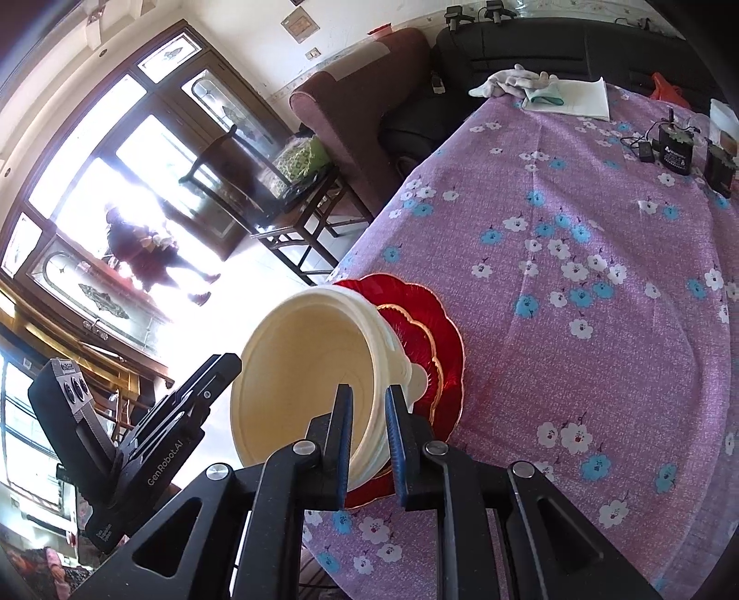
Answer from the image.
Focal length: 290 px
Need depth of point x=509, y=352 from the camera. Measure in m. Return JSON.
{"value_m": 0.213}
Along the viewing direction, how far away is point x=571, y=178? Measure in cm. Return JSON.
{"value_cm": 24.8}
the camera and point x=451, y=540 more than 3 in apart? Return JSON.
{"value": false}
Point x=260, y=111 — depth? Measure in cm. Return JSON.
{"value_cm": 238.2}
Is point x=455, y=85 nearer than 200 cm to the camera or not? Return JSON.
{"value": true}
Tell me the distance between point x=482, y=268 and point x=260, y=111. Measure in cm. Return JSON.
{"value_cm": 336.2}
